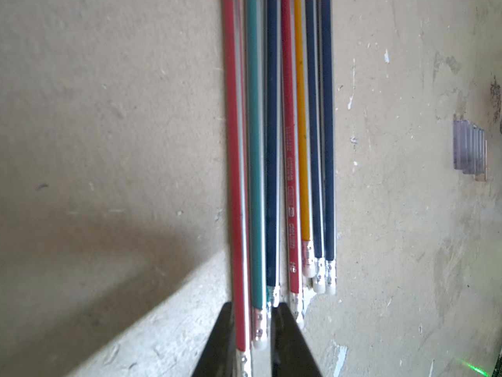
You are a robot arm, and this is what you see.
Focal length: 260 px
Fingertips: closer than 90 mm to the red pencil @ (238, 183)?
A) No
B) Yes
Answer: B) Yes
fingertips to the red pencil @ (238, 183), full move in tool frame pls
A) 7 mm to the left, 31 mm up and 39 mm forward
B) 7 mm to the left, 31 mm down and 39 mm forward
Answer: A) 7 mm to the left, 31 mm up and 39 mm forward
